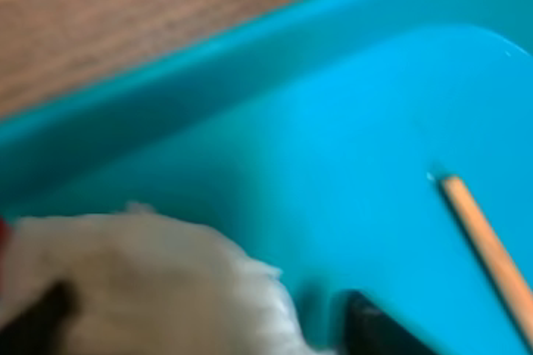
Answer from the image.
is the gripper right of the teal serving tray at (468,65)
no
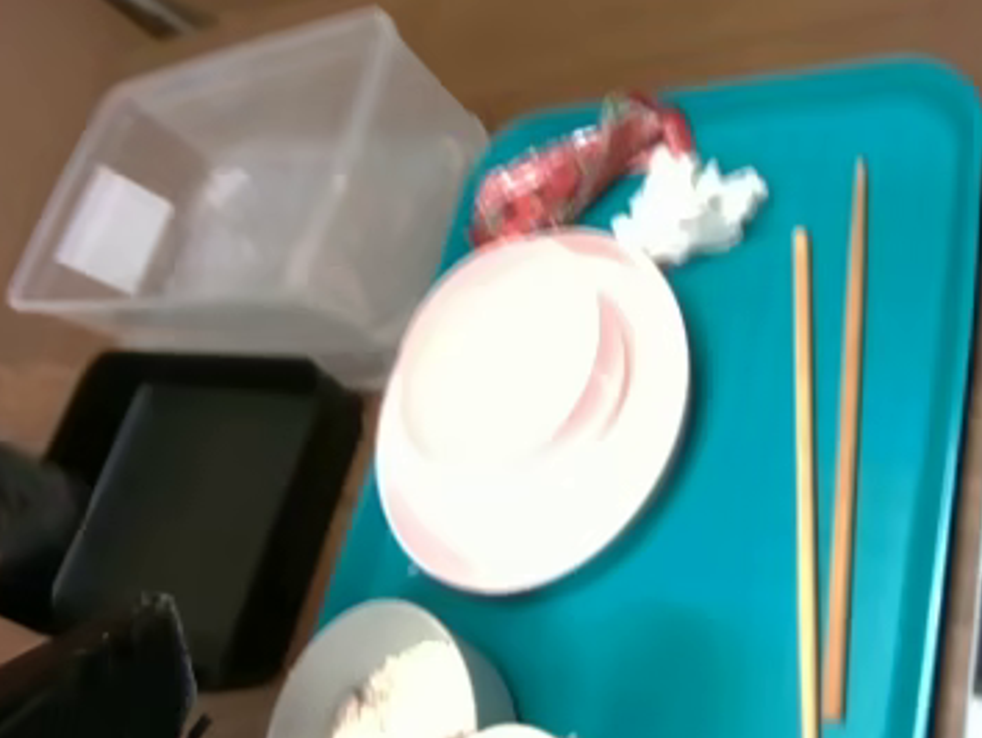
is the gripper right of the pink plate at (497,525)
yes
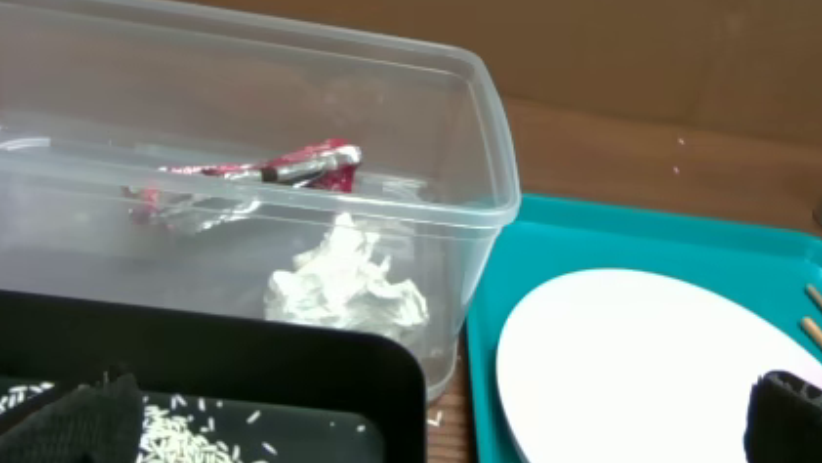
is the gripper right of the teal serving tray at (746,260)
no
